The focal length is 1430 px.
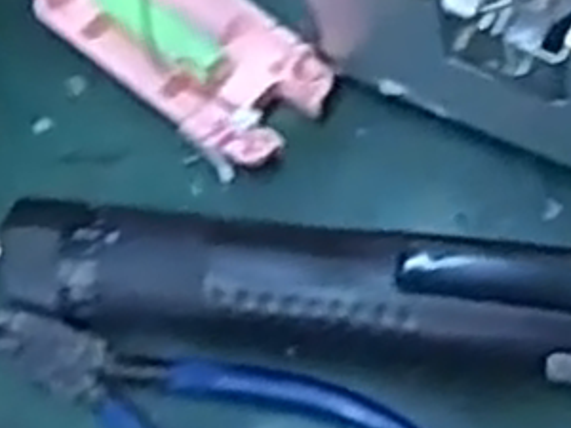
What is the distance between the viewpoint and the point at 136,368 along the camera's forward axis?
1.434ft

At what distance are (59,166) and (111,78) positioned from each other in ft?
0.110

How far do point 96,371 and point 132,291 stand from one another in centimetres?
2.9

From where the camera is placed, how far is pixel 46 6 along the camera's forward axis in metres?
0.482

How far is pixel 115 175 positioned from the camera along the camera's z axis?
46.7cm

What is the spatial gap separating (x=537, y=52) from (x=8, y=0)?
190 mm

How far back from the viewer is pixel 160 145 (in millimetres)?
470

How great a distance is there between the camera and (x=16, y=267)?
434 millimetres

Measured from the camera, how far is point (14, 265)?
0.433 m

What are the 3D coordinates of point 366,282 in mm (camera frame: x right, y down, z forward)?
(23, 20, 409)

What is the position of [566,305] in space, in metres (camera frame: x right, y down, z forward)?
(0.078, 0.025, 0.393)

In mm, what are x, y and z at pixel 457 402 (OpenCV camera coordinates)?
(51, 56, 424)

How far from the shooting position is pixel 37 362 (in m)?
0.442

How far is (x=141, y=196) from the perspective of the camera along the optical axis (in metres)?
0.462

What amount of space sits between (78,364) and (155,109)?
0.088m

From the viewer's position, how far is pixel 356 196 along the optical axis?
46.4cm
